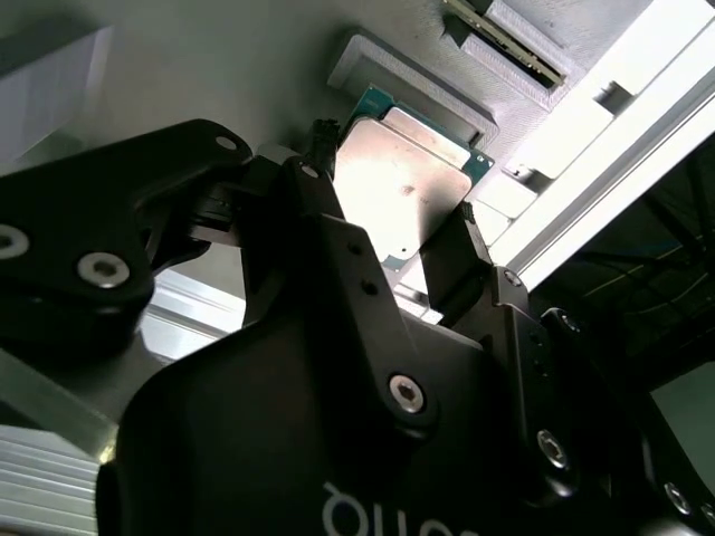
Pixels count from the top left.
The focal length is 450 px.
Question: Which one is farther, camera-wise: the point at (378, 361) or the cpu near (407, 185)?
Answer: cpu near (407, 185)

Question: Guess how far the point at (315, 27) is from the lens. Report lengths in millimetres.
Answer: 140

Question: depth of the point at (451, 101)
Report lengths in millimetres.
Answer: 144

Question: Measure how far the point at (378, 361) and the cpu near (407, 185) are from each other. Report lengths in millimetres.
Answer: 85

Question: Estimate the true distance between the point at (315, 27) and the point at (298, 451). Report lengths in millimetres.
Answer: 129

Question: From where this photo was taken, how far away is the point at (183, 153)? Report lengths in millimetres.
Answer: 96

Question: what's the real distance the point at (545, 172) to the point at (183, 153)
Report lengths in millimetres.
Answer: 144

